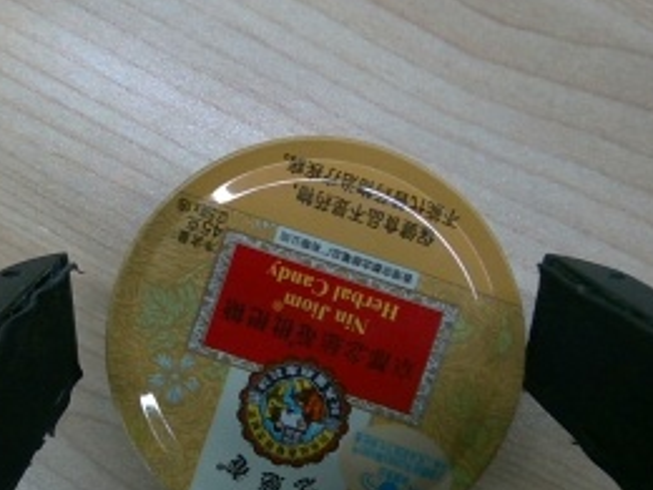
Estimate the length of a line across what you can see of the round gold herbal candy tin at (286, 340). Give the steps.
Physical size ~ 6.2 cm
Edges: (109, 340), (521, 340)
Apparent size = 521 - 109 = 412 px
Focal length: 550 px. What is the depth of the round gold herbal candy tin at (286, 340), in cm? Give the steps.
Depth = focal length * physical size / apparent size = 550 * 6.2 / 412 = 8.3 cm
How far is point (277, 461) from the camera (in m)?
0.082
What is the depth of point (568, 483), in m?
0.114
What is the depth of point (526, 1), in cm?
11.7
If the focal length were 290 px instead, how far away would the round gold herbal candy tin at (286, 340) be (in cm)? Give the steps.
Depth = focal length * physical size / apparent size = 290 * 6.2 / 412 = 4.4 cm
